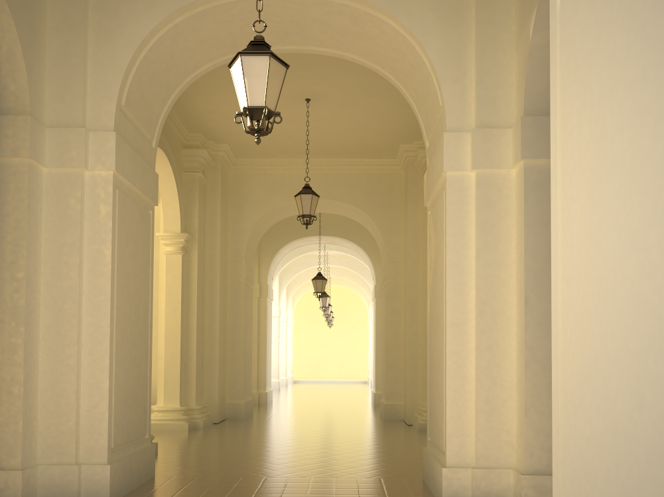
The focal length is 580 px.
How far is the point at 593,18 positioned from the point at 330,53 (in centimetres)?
571

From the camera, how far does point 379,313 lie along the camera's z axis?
62.7 feet

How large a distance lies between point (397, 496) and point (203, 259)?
874 cm

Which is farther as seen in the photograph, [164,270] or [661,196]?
[164,270]

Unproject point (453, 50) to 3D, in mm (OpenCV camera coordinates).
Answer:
(1315, -2118, 6687)

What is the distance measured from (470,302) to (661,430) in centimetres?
425

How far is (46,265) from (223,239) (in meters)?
8.28

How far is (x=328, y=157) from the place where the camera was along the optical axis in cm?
1508

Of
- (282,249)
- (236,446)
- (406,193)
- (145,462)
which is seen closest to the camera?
(145,462)

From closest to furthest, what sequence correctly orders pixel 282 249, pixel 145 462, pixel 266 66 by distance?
pixel 266 66 < pixel 145 462 < pixel 282 249

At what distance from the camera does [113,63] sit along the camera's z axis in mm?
6724

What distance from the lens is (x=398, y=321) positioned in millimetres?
14575

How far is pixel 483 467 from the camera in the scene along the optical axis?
575 cm

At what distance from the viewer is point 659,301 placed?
203 cm

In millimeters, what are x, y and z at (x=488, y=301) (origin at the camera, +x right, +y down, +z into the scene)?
(1641, 559, 6069)

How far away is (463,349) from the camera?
6079mm

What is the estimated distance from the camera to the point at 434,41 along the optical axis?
22.0 ft

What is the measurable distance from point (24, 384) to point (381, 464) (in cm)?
491

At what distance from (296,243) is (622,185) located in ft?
58.9

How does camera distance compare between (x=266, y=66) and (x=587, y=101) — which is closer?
(x=587, y=101)

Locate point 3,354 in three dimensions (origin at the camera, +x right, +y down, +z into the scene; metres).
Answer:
(-3.30, 1.06, 5.75)

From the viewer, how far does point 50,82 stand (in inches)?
259

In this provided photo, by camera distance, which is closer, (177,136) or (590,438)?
(590,438)
